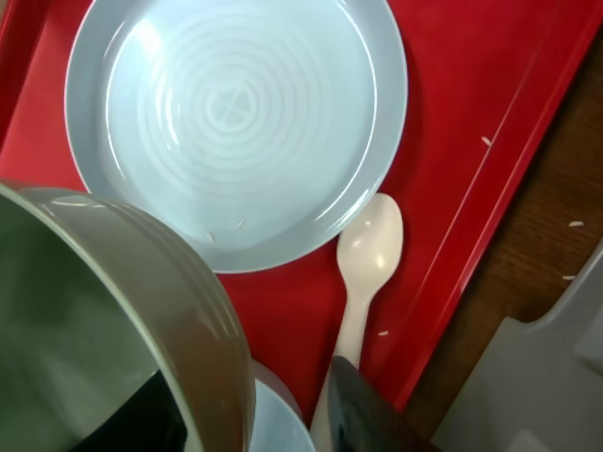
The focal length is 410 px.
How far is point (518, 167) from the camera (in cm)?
19.5
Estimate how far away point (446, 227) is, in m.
0.216
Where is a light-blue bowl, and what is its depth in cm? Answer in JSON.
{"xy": [238, 94], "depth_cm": 23.0}
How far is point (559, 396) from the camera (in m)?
0.162
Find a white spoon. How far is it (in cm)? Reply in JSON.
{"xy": [371, 237], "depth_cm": 21.4}
